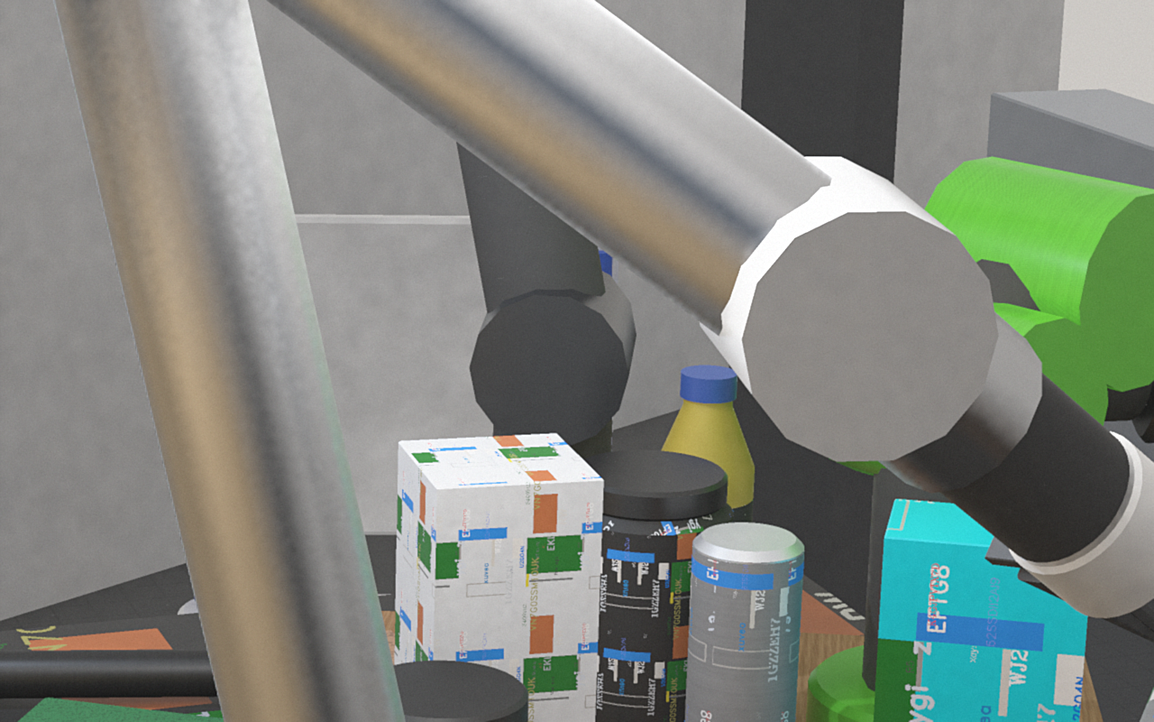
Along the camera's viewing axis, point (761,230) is 3.2 ft out.
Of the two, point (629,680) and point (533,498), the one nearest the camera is point (533,498).
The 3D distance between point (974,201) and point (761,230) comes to 1.9 ft.
